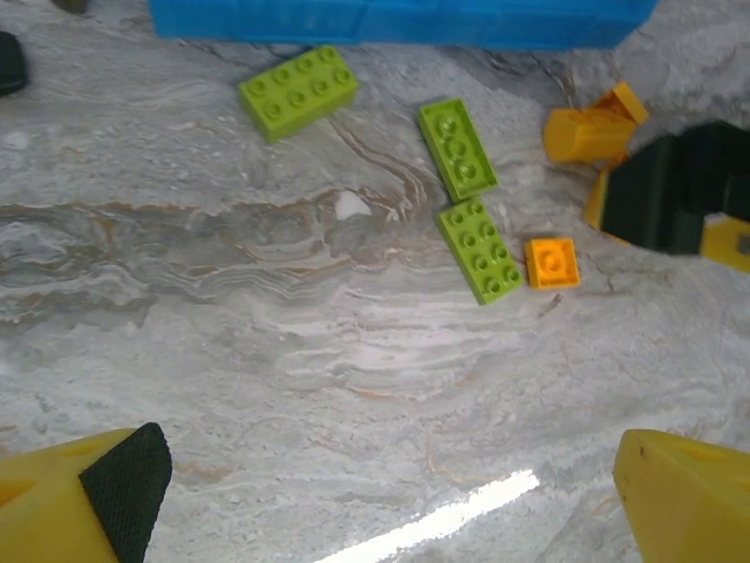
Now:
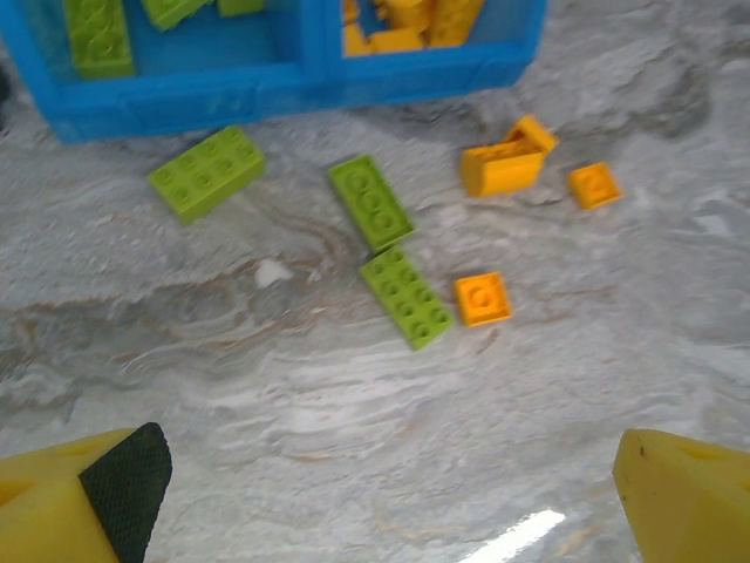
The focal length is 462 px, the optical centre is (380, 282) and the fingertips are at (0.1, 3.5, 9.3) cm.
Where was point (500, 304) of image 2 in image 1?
[569, 271]
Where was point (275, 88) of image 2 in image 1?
[388, 11]
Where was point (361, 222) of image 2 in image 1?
[445, 167]
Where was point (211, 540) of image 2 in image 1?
[272, 459]
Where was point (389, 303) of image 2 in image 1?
[464, 253]
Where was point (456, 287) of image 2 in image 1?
[528, 248]
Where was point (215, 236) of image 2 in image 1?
[297, 159]
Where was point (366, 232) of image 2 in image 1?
[449, 179]
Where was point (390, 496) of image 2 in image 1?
[443, 441]
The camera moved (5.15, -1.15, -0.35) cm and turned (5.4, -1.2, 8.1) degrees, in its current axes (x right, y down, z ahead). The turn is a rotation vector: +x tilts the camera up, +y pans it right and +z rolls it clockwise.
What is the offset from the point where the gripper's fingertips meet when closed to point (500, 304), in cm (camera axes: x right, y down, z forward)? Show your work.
In image 1: (569, 271)
Lens distortion: small
Corrected for the turn = (569, 271) rotated by (-5.4, 1.2, -8.1) degrees = (580, 287)
Parallax in x = 580 - 500 = 80 px
Pixels from centre = 580 - 380 = 200 px
Depth = (focal length * move right - pixels from centre * move ahead) / parallax = (462 * 5.15 - 200 * (-0.35)) / 80 = (2379.3 - (-70)) / 80 = 2449.3 / 80 = 30.6 cm
Right of the camera = (x - centre x) * depth / focal length = (500 - 380) * 30.6 / 462 = 7.9 cm
Down from the camera = (y - centre y) * depth / focal length = (304 - 282) * 30.6 / 462 = 1.5 cm
Offset = (right, down, depth) - fingertips = (7.9, 1.5, 30.6) - (0.1, 3.5, 9.3) = (7.8, -2.0, 21.3) cm
Would closing now pinch that exact spot? no
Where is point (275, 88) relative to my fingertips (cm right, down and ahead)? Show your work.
In image 1: (388, 11)
Lens distortion: small
Corrected for the turn = (388, 11) rotated by (-5.4, 1.2, -8.1) degrees = (364, 67)
Parallax in x = 364 - 275 = 89 px
Pixels from centre = 364 - 380 = -16 px
Depth = (focal length * move right - pixels from centre * move ahead) / parallax = (462 * 5.15 - (-16) * (-0.35)) / 89 = (2379.3 - 5.6) / 89 = 2373.7 / 89 = 26.7 cm
Right of the camera = (x - centre x) * depth / focal length = (275 - 380) * 26.7 / 462 = -6.1 cm
Down from the camera = (y - centre y) * depth / focal length = (88 - 282) * 26.7 / 462 = -11.2 cm
Offset = (right, down, depth) - fingertips = (-6.1, -11.2, 26.7) - (0.1, 3.5, 9.3) = (-6.2, -14.7, 17.4) cm
Would closing now pinch that exact spot? no
